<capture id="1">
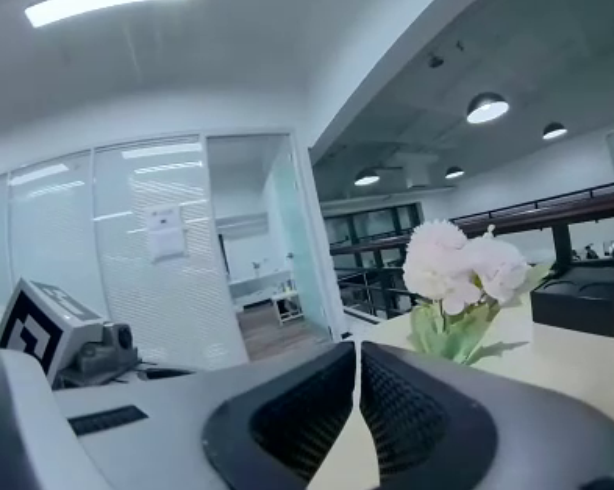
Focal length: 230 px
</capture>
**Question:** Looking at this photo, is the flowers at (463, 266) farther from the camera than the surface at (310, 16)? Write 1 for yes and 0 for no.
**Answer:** 0

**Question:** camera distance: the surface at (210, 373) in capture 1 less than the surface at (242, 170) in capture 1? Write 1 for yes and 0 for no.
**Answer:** 1

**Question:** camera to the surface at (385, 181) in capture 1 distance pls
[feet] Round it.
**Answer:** 15 ft

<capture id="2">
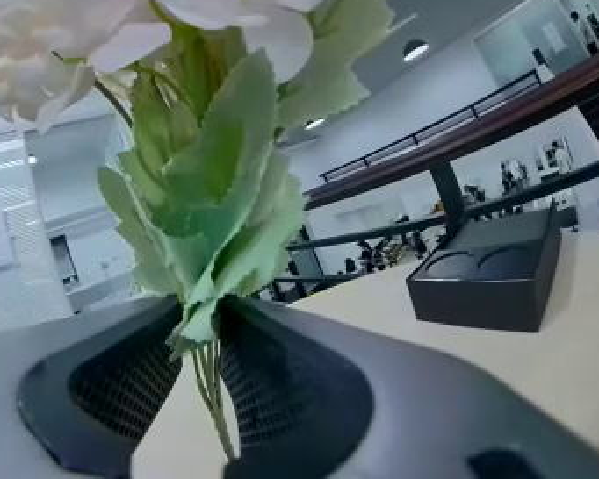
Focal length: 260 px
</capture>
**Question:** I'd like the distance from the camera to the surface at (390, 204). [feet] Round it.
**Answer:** 21 ft

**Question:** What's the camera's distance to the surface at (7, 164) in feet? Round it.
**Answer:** 4 ft

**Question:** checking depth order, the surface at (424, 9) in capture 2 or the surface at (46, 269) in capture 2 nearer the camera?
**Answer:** the surface at (46, 269) in capture 2

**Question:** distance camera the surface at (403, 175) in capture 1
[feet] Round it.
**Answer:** 15 ft

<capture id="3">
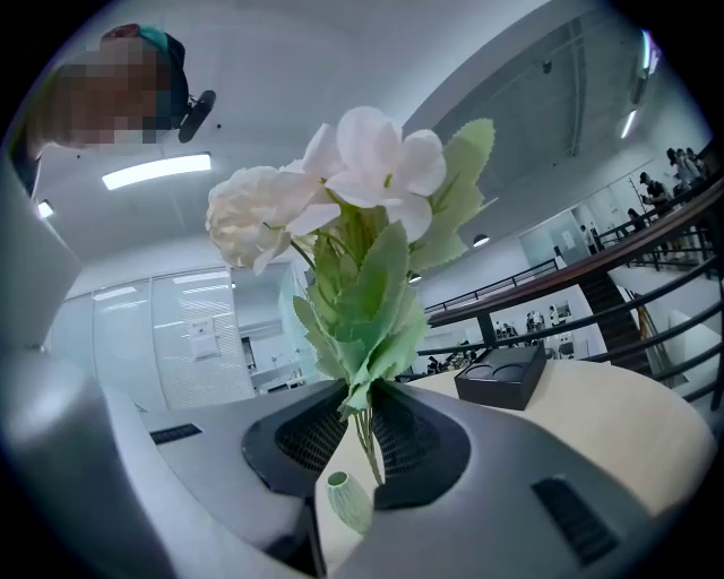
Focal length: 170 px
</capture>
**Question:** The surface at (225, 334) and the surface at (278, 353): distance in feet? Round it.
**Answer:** 6 ft

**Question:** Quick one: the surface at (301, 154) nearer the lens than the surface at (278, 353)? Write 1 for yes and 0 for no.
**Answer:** 1

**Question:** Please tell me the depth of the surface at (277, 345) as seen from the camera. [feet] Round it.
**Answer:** 11 ft

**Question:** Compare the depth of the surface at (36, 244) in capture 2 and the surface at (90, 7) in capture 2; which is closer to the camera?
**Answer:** the surface at (90, 7) in capture 2

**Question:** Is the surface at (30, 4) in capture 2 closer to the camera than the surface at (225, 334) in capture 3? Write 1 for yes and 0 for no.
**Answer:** 1

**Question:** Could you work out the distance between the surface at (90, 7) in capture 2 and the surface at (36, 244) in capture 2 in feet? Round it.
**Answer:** 8 ft

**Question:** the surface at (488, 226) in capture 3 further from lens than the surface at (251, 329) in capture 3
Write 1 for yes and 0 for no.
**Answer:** 1

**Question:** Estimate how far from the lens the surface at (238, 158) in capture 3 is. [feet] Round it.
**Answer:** 6 ft

